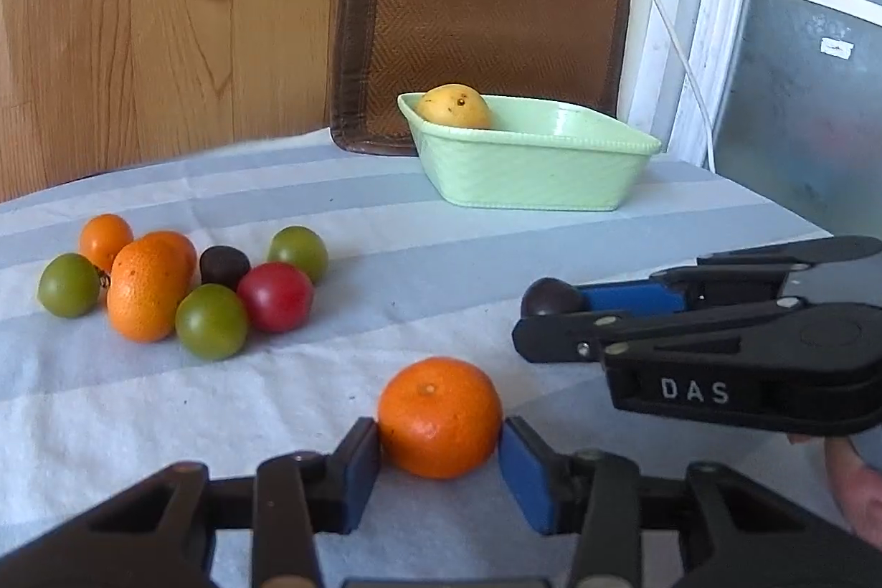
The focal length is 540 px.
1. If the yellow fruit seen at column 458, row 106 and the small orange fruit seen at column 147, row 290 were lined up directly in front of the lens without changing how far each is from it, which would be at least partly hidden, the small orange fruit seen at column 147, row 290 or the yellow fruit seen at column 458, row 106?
The yellow fruit.
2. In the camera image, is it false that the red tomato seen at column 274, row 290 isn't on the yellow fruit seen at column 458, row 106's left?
Yes.
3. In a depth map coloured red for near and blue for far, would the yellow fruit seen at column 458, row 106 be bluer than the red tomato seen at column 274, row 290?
Yes.
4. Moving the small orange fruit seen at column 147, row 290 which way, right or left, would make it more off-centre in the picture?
Left.
